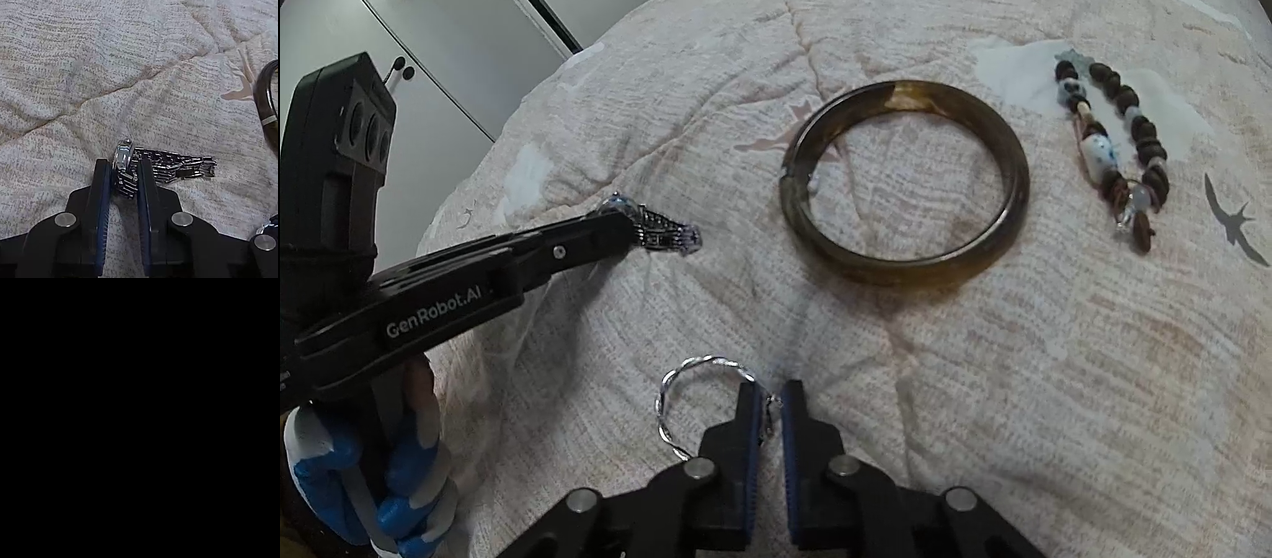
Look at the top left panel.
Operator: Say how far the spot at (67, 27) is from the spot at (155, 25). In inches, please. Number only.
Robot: 2.1
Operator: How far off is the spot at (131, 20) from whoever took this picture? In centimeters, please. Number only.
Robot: 15.0
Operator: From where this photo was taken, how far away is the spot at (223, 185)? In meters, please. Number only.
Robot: 0.134
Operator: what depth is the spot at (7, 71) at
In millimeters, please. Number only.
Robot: 119
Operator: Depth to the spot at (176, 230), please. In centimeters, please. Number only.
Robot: 8.0
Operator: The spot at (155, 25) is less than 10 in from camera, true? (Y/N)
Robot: Y.
